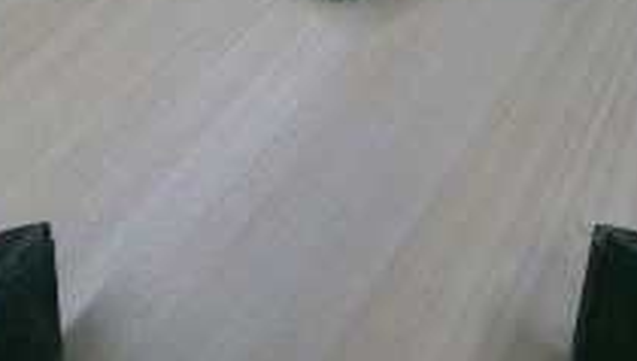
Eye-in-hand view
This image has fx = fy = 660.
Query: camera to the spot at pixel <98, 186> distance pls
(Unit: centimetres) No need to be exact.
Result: 12 cm
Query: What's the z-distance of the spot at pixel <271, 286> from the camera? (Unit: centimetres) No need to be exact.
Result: 11 cm
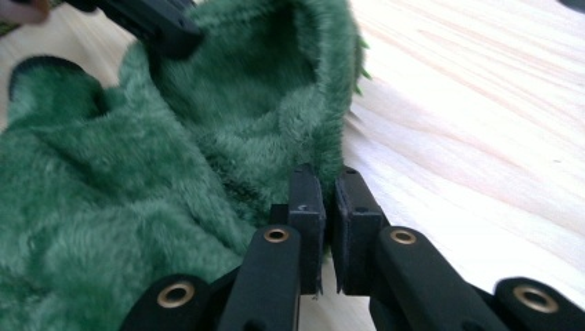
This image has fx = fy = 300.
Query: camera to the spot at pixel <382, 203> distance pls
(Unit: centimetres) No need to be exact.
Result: 14 cm
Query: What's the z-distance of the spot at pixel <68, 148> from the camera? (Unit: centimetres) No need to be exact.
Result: 10 cm
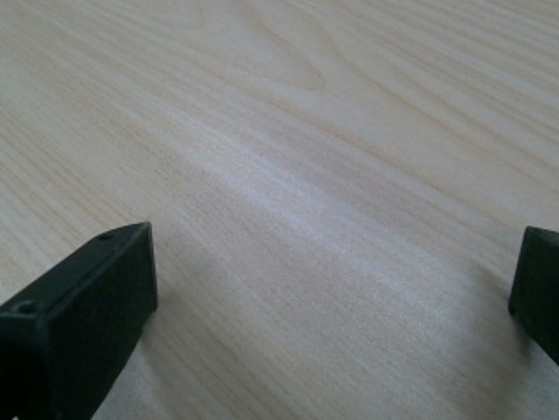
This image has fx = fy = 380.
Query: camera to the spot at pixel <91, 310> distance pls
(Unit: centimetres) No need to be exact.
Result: 6 cm
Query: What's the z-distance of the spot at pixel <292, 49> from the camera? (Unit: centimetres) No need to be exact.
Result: 14 cm
